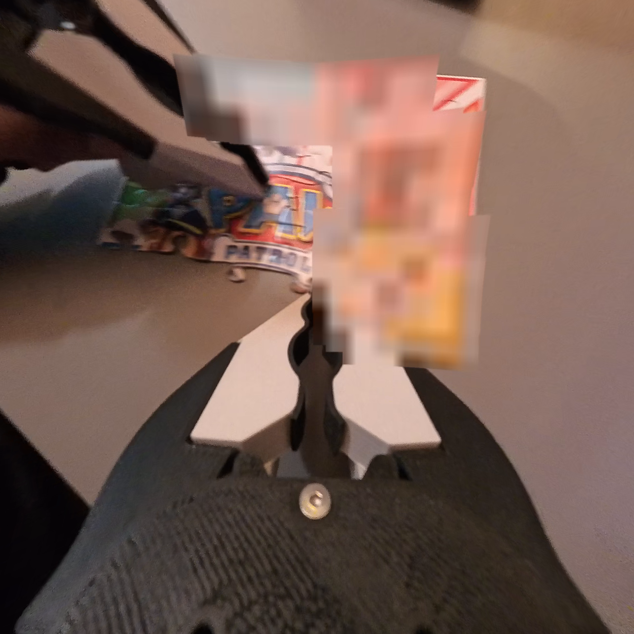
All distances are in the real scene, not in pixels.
<question>How far is the spot at [175, 220] located from the spot at [524, 52]? A rough figure will do.</question>
<answer>27 cm</answer>
<question>How far is the spot at [463, 7] located from the spot at [92, 394]? A rough figure will do.</question>
<answer>37 cm</answer>
<question>How far is the spot at [50, 247] located from the spot at [26, 591]? A rough figure will do.</question>
<answer>21 cm</answer>
